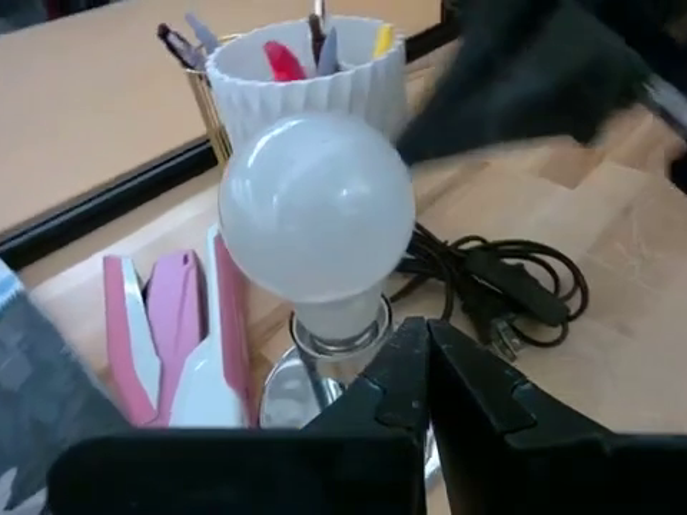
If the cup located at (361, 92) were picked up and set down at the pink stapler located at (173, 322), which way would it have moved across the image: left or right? Left
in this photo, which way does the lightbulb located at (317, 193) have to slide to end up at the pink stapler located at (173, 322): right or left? Left
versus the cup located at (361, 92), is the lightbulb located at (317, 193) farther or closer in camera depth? Closer
